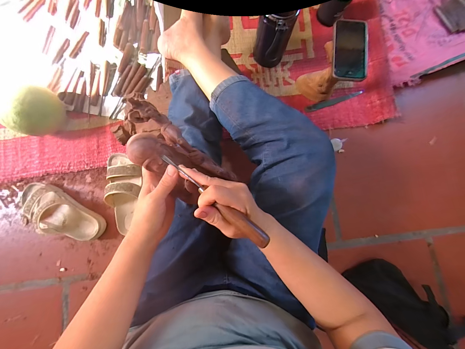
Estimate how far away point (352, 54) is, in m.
0.448
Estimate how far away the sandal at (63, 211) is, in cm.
51.8
